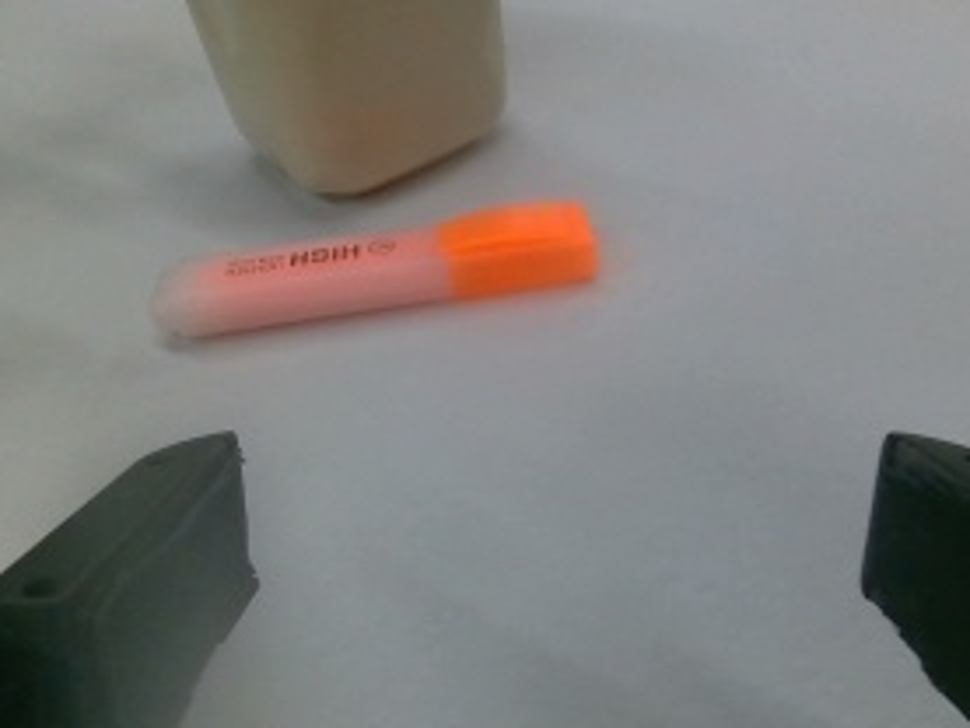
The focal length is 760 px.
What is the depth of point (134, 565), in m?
0.069
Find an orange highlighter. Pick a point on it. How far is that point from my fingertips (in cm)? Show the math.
Where the fingertips would meet: at (549, 463), depth ≈ 11.2 cm
Orange highlighter: at (523, 246), depth ≈ 20.0 cm
Forward = object depth - fingertip depth = 20.0 - 11.2 = 8.8 cm
Right of the fingertips ≈ 0.0 cm
Down from the fingertips ≈ -5.2 cm
Straight-line distance = sqrt(forward^2 + right^2 + down^2) = sqrt(8.8^2 + 0.0^2 + (-5.2)^2) = 10.2 cm
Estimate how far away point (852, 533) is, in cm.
14.5
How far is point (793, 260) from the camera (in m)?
0.202
